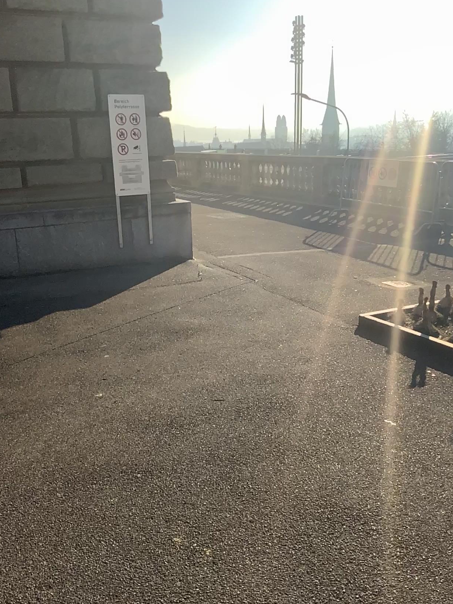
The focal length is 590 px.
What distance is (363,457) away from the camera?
2.86m

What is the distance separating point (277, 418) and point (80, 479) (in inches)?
44.2

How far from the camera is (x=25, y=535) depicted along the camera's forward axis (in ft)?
7.56

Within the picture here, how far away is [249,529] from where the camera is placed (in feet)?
7.66

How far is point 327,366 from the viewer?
4092 mm

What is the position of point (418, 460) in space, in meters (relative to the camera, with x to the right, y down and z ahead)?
(0.91, 0.75, 2.84)

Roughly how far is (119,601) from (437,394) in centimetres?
235

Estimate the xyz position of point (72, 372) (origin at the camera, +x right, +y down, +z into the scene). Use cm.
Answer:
(-102, 46, 389)

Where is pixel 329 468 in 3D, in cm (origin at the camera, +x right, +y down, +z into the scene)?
(48, 77, 276)

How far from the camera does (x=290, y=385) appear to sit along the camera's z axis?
3742mm

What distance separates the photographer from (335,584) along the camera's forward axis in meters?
2.05

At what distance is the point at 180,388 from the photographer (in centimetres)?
368

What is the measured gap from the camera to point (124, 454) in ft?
9.50

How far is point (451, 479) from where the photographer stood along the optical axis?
8.75 ft

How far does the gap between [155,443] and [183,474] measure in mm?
324

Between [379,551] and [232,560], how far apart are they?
1.77 feet
